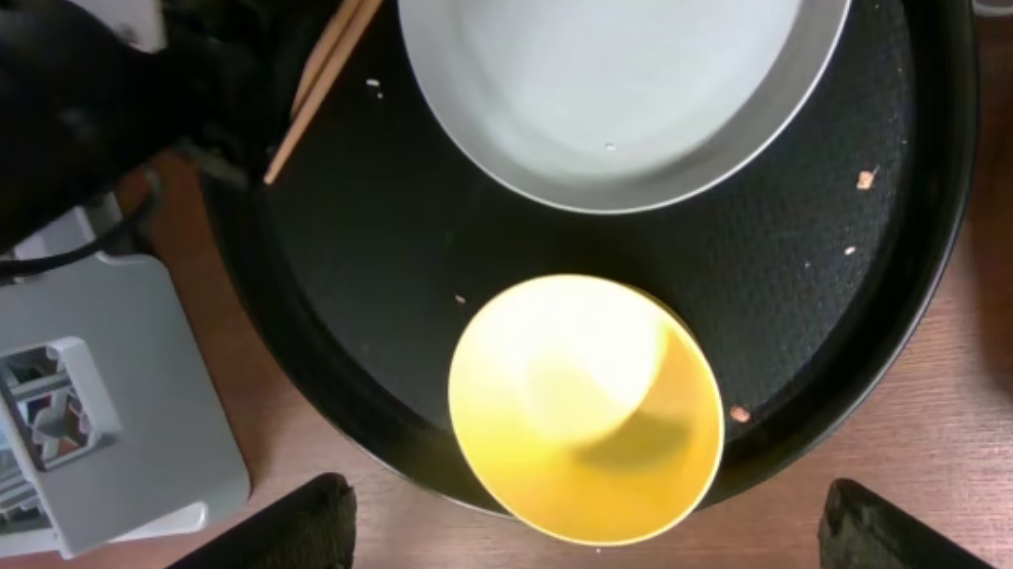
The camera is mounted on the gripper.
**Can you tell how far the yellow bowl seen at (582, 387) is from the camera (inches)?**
approx. 11.6 in

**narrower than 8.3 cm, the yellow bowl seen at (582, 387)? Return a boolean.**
false

